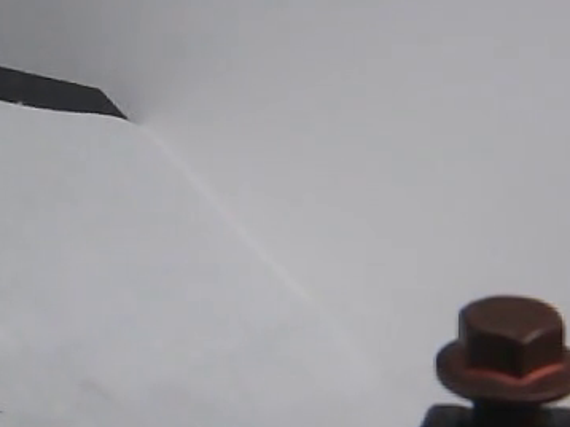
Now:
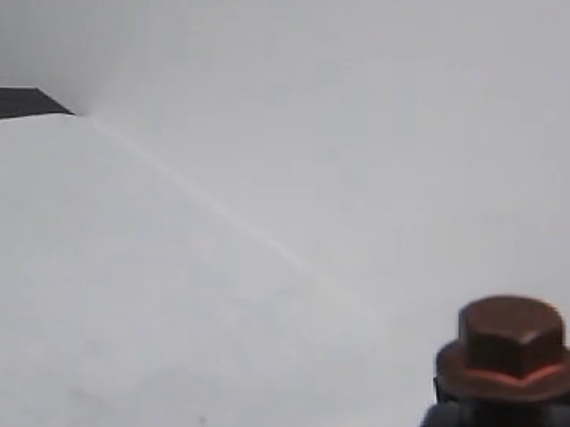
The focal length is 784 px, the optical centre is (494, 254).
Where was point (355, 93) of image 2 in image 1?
[398, 153]
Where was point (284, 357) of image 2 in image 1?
[279, 389]
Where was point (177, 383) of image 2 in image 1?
[178, 393]
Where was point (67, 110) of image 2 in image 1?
[122, 115]
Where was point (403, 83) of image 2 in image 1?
[445, 153]
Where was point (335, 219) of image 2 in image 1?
[352, 265]
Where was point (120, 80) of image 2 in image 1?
[179, 97]
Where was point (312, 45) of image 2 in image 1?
[368, 102]
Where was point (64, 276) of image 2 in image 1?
[93, 270]
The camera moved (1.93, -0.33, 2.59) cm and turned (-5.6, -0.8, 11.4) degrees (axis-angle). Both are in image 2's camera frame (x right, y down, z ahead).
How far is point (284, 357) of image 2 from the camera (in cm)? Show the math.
In image 1: (279, 389)
Lens distortion: small
Without the rotation = (279, 389) rotated by (5.6, 0.8, -11.4) degrees = (316, 349)
Parallax in x = 316 − 284 = 32 px
Pixels from centre = 316 − 494 = -178 px
Depth = (focal length × move right − pixels from centre × move ahead) ÷ parallax = (784 × 1.93 − (-178) × 2.59) ÷ 32 = (1513.12 − (-461.02)) ÷ 32 = 1974.14 ÷ 32 = 61.7 cm
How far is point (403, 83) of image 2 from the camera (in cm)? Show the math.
In image 1: (445, 153)
Lens distortion: small
Without the rotation = (445, 153) rotated by (5.6, 0.8, -11.4) degrees = (428, 85)
Parallax in x = 428 − 403 = 25 px
Pixels from centre = 428 − 494 = -66 px
Depth = (focal length × move right − pixels from centre × move ahead) ÷ parallax = (784 × 1.93 − (-66) × 2.59) ÷ 25 = (1513.12 − (-170.94)) ÷ 25 = 1684.06 ÷ 25 = 67.4 cm
